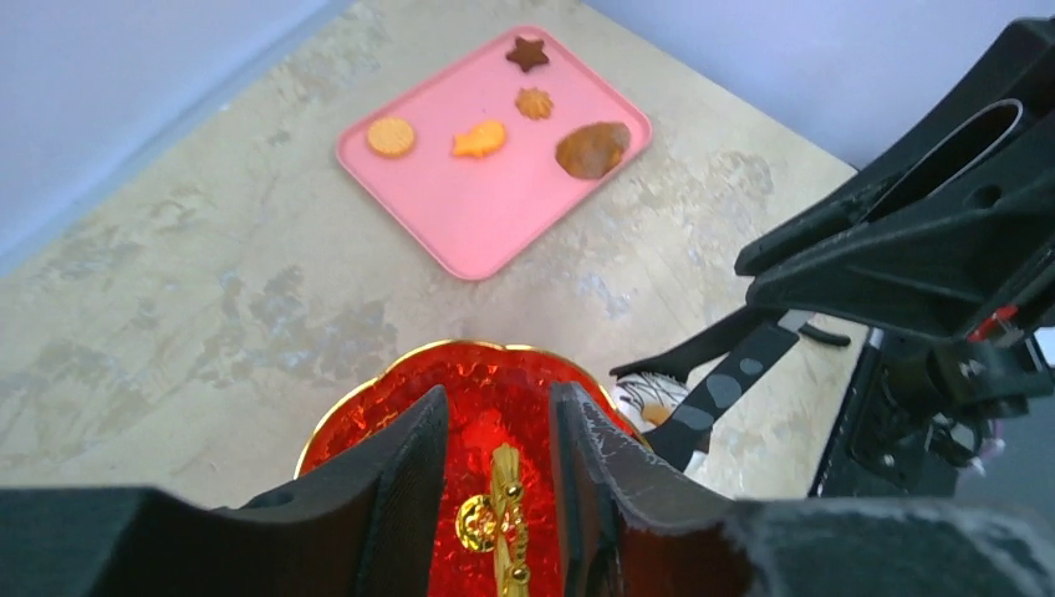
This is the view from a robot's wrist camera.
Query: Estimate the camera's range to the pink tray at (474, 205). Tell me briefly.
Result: I'd estimate 55.3 cm.
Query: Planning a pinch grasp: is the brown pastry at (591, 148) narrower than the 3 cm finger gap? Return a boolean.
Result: false
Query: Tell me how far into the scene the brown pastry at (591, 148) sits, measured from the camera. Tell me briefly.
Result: About 57.6 cm.
